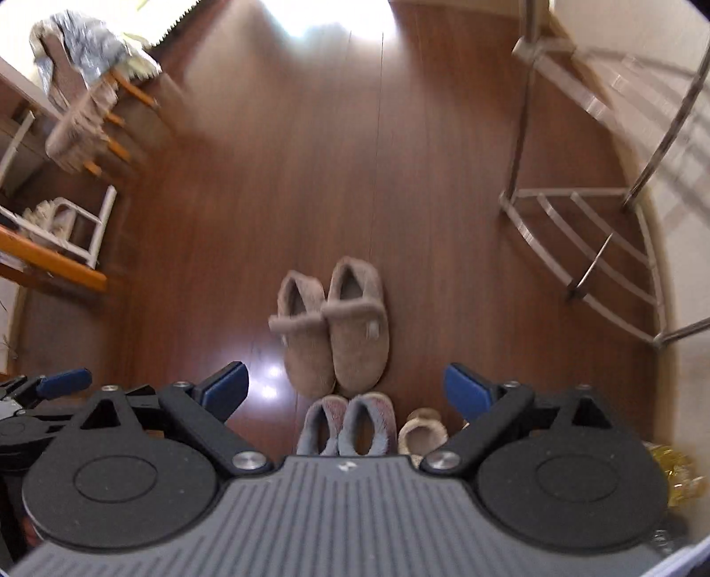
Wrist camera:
From the camera, how far is the cream slipper near (x=420, y=433)?
About 22.6 in.
Distance from camera to the chrome corner shoe rack near (x=590, y=240): does it exceed 10 in?
Yes.
Is it the spot at (x=82, y=362) or the spot at (x=100, y=242) that's farther from the camera?
The spot at (x=100, y=242).
Where along the depth axis is the spot at (x=224, y=138), counting from the camera?
About 43.2 in.
